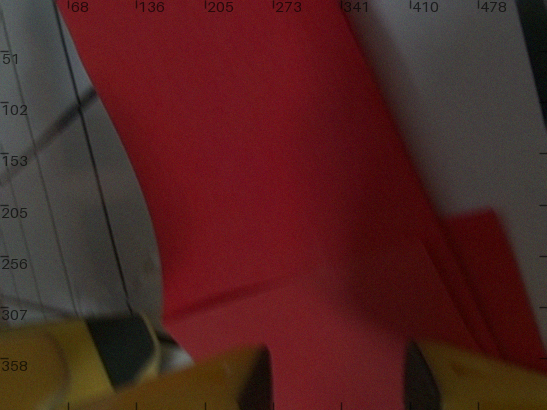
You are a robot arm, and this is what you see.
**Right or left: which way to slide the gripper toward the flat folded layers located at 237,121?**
Pretty sure it's left.

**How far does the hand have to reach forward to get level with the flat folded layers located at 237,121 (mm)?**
40 mm or so.

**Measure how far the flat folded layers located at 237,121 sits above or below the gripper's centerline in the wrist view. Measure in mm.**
About 32 mm up.

